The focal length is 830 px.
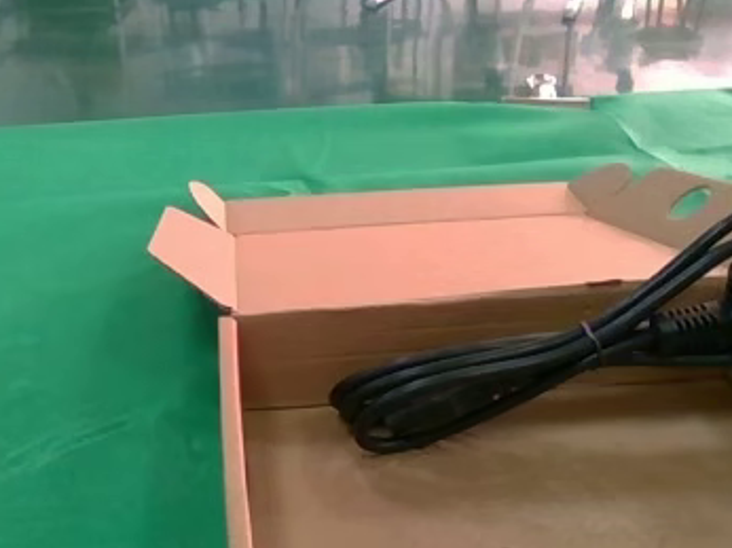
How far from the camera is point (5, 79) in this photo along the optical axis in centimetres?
306.9

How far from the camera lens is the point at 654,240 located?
49.6 centimetres

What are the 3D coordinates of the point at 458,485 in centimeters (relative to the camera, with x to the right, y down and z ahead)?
(3.7, 8.8, 35.3)

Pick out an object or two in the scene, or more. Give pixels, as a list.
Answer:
- single cord [574, 360]

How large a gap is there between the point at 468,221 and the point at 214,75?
2692 mm

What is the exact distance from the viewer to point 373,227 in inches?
20.70

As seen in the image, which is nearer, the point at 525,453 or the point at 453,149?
the point at 525,453

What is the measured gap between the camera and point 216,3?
3.944m

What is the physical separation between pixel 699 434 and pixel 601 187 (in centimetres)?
19.7

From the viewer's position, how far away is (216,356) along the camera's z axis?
1.453 ft

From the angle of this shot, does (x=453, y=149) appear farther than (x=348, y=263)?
Yes

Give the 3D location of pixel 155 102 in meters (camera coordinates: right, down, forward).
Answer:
(-0.716, -0.584, 2.758)

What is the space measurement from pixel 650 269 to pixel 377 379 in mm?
186

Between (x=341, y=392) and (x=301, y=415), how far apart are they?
32 mm

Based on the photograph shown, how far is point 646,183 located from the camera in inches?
20.22

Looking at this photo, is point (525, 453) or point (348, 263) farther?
point (348, 263)

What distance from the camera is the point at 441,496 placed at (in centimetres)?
34.7

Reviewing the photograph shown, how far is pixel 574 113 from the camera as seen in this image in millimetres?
752
